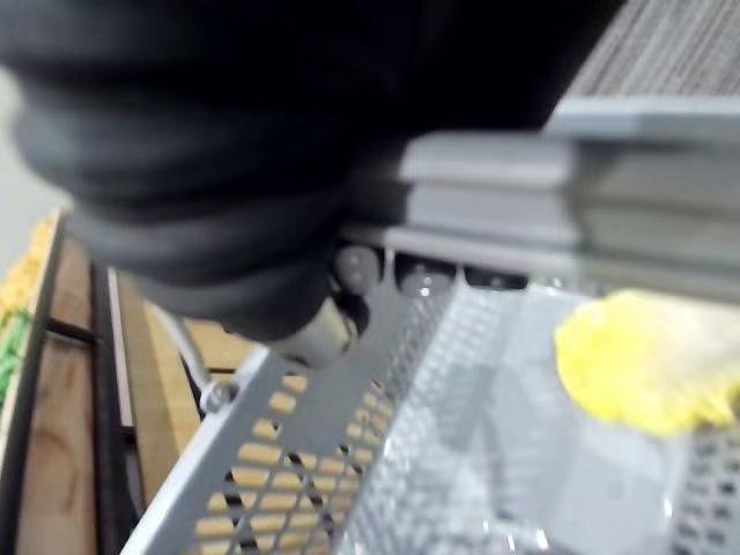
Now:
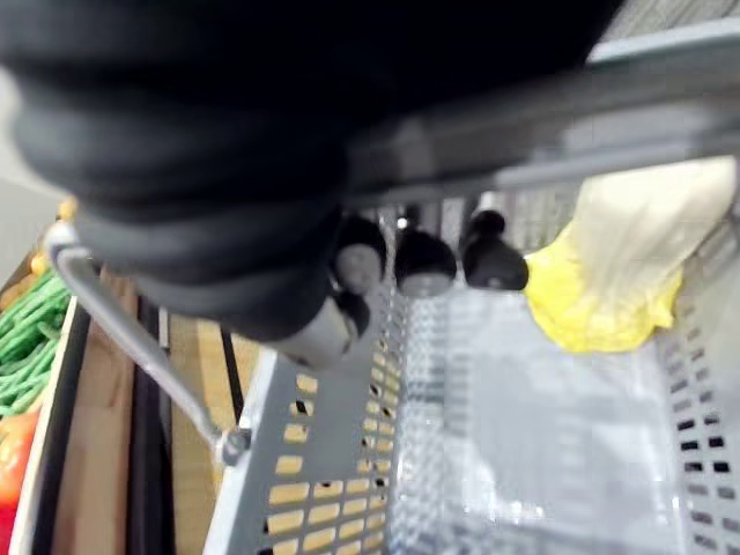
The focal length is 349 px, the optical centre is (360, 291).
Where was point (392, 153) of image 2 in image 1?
moved
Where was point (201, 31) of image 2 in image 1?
on the gripper
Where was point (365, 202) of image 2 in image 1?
on the gripper
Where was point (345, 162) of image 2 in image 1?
on the gripper
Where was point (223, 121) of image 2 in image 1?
on the gripper
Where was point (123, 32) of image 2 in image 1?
on the gripper
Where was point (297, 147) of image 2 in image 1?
on the gripper
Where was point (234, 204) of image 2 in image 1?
on the gripper
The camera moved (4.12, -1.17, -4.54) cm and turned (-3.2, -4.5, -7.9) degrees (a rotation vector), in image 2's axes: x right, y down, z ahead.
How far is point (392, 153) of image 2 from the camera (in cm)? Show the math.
Match in image 1: it moved, so can't triangulate
Estimated depth ≈ 6.2 cm
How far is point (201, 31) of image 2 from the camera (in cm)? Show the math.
Match in image 1: it moves with the camera, so can't triangulate
Estimated depth ≈ 3.6 cm
